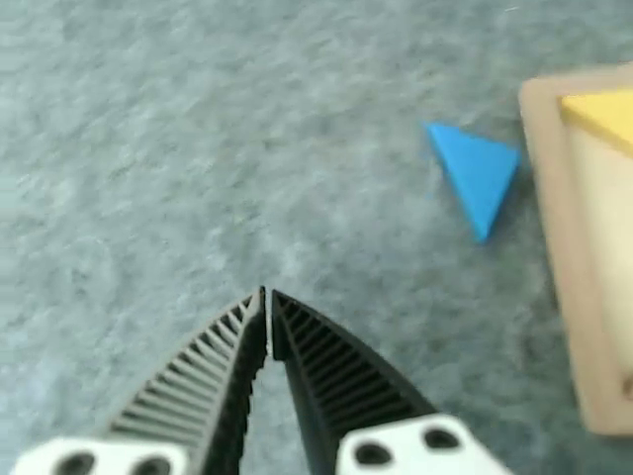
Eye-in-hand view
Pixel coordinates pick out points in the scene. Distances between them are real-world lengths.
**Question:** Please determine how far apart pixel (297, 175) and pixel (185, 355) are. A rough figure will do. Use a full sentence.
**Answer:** Between pixel (297, 175) and pixel (185, 355), the distance is 10 centimeters.

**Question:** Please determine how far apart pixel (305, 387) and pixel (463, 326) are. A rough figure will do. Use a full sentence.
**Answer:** Between pixel (305, 387) and pixel (463, 326), the distance is 8 centimeters.

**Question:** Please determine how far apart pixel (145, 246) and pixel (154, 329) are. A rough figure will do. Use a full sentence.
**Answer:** Between pixel (145, 246) and pixel (154, 329), the distance is 3 centimeters.

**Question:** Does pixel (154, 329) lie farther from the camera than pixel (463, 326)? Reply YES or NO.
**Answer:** YES

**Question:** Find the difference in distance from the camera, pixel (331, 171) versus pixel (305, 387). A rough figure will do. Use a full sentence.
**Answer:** The extra depth of pixel (331, 171) over pixel (305, 387) is 9 centimeters.

